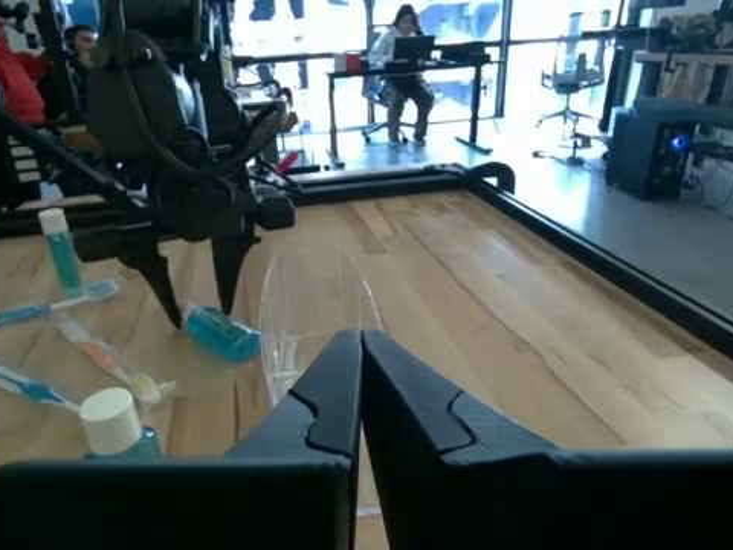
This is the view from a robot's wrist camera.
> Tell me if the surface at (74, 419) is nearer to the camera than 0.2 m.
no
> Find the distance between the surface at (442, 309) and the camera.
I'd estimate 0.452 m.
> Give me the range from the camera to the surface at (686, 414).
Looks like 0.331 m.
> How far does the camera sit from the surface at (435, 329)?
0.423 m.
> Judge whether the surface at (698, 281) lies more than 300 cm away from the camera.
no
